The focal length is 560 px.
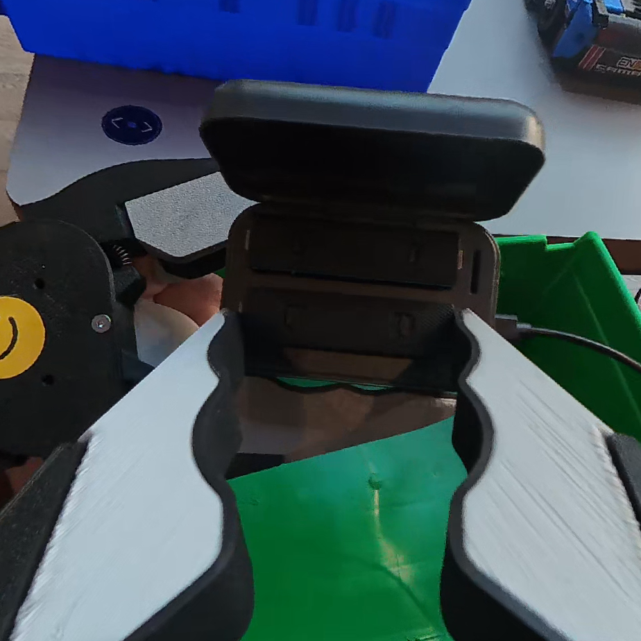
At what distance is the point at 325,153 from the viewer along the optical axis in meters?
0.129

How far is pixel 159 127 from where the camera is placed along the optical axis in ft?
1.223

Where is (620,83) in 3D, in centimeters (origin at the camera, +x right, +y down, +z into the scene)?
(25.2, -19.3, 47.3)

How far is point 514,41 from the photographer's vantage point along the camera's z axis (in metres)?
0.486

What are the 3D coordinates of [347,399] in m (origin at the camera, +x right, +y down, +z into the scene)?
(0.009, 0.026, 0.172)

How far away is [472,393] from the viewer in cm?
10.1

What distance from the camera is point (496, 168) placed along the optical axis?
0.413ft

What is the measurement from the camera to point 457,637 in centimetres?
7.3

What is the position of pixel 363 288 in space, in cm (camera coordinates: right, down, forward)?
(1.2, -0.7, 15.1)

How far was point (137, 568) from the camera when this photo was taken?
0.069 metres

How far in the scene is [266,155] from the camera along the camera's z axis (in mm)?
132

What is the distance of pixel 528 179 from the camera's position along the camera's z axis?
0.424 ft
